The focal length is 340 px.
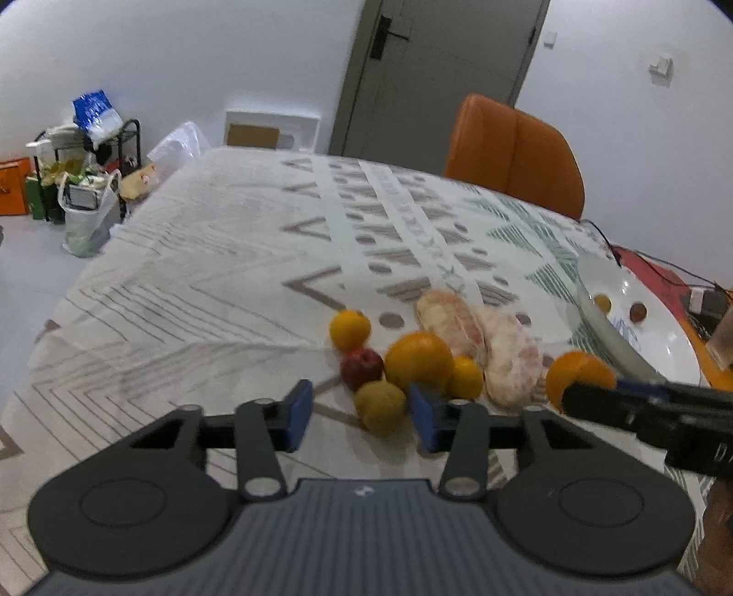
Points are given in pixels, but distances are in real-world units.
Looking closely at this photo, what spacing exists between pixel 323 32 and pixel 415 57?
1.458 feet

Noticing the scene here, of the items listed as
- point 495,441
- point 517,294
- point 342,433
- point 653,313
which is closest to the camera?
point 495,441

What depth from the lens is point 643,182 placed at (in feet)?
2.587

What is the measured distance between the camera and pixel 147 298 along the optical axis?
0.189m

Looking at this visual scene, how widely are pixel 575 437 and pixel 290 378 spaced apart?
0.465 feet

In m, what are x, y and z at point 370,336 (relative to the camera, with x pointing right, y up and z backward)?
(0.005, -0.020, -0.218)

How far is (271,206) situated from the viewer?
12.23 inches

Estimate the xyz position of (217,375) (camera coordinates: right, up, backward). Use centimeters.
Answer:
(-7.7, -3.7, -16.6)

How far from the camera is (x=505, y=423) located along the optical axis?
0.091 metres

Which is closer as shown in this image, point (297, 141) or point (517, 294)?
point (517, 294)

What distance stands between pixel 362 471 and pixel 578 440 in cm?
10.4

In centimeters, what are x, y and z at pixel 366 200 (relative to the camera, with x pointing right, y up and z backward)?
(0.3, 11.7, -36.6)

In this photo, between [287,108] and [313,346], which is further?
[287,108]

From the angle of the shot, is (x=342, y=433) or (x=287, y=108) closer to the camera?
(x=342, y=433)

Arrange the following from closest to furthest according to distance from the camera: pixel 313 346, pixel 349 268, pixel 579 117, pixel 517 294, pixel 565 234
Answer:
pixel 313 346
pixel 349 268
pixel 517 294
pixel 565 234
pixel 579 117

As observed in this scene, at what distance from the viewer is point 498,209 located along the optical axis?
450 millimetres

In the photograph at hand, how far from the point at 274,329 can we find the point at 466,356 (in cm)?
11.9

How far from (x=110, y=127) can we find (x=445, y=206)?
1603mm

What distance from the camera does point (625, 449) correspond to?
0.186 m

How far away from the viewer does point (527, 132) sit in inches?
28.81

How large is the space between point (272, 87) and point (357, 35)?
18.06 inches

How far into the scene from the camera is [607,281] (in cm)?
34.2

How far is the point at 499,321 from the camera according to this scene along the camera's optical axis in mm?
242
